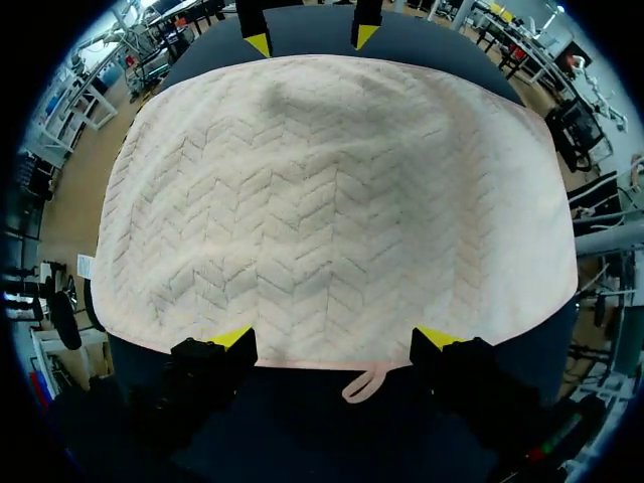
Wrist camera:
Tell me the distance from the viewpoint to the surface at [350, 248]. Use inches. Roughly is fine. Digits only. 6
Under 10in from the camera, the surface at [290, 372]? Yes
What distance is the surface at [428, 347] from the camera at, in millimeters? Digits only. 90
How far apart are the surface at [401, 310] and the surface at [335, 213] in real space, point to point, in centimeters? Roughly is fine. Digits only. 9
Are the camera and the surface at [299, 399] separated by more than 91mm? Yes
